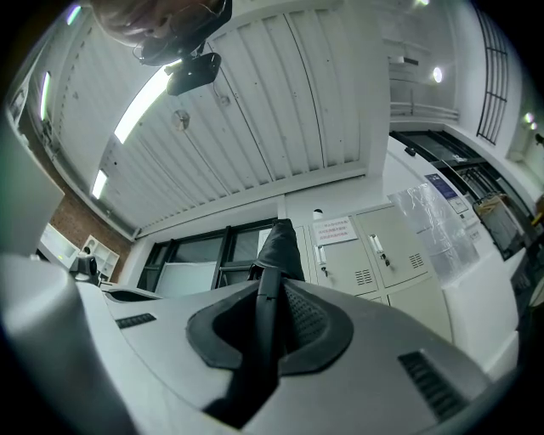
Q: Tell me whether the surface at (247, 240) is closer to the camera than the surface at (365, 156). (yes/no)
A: No
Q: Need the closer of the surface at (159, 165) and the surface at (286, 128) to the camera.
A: The surface at (286, 128)
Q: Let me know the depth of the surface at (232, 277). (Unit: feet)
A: About 5.1 feet
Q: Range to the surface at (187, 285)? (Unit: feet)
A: About 5.4 feet
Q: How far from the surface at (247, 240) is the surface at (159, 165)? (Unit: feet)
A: About 6.0 feet
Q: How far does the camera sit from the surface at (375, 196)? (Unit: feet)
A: About 3.9 feet
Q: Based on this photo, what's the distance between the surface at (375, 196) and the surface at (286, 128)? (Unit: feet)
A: About 4.1 feet
